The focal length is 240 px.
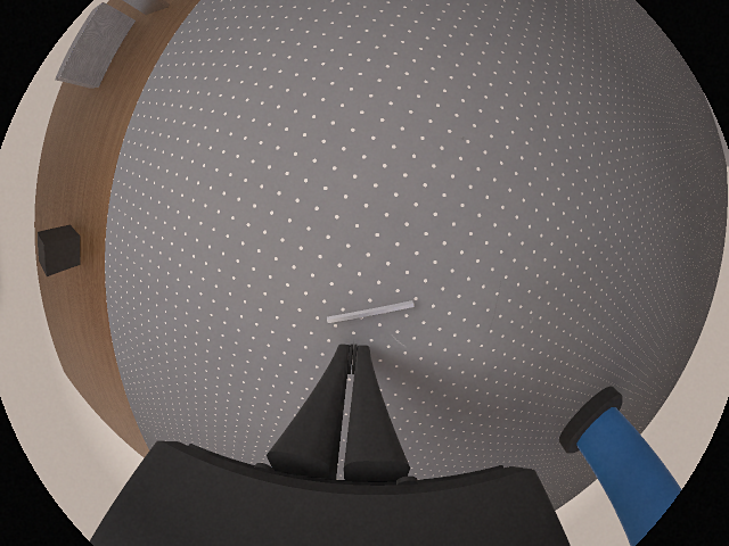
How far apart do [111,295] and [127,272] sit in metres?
0.05

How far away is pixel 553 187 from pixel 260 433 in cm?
26.6

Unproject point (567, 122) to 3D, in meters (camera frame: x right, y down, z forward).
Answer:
(0.123, -0.091, 0.086)

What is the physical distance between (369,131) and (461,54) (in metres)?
0.07

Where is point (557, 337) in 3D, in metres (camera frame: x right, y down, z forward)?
(0.132, 0.044, 0.122)

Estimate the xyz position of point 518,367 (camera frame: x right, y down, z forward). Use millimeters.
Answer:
(103, 63, 128)

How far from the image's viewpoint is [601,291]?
11.3cm

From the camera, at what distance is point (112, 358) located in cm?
116.9

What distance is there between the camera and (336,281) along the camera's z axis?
11.5 centimetres

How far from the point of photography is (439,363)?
12.7 centimetres

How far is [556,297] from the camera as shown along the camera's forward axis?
0.376 feet

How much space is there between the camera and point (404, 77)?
0.289ft

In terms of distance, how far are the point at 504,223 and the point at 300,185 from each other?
0.10 meters

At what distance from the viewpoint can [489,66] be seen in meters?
0.08

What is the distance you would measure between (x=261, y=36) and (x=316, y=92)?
61 millimetres

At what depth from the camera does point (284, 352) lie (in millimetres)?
127

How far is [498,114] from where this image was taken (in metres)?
0.09
